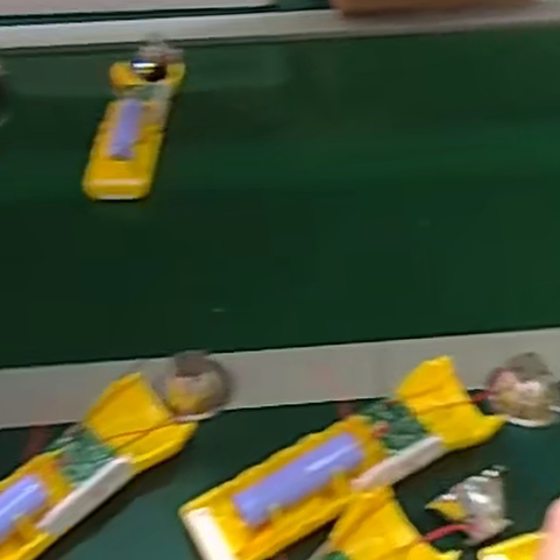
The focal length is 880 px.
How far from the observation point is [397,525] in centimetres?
43.4

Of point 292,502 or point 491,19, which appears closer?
point 292,502

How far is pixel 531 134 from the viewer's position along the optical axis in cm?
101.6

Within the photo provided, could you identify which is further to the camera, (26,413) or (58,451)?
(26,413)

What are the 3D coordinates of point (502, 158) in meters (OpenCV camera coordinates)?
(0.260, -0.142, 1.009)

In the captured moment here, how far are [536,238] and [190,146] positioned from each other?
0.46 metres

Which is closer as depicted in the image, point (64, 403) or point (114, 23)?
point (64, 403)

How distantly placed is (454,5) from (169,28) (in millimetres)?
275

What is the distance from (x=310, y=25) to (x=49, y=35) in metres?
0.24

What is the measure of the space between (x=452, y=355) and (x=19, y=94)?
19.59 inches

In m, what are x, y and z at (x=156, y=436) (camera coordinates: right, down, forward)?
(-0.062, 0.078, 0.457)

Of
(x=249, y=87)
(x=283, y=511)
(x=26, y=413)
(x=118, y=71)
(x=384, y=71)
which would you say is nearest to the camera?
(x=283, y=511)

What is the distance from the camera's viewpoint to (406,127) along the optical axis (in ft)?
3.16

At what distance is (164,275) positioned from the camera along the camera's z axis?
74.6 centimetres

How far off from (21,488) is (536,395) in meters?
0.27

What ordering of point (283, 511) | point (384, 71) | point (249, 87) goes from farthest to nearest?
point (384, 71) > point (249, 87) > point (283, 511)

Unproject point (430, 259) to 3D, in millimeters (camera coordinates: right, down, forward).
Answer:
(169, -24, 983)

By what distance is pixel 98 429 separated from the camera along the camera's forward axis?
1.517 ft

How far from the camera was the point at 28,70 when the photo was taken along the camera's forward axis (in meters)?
0.81

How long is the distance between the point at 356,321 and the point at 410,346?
1.500ft

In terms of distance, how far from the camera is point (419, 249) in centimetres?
97.6

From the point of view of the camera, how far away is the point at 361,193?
937mm

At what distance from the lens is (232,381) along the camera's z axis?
0.51 m
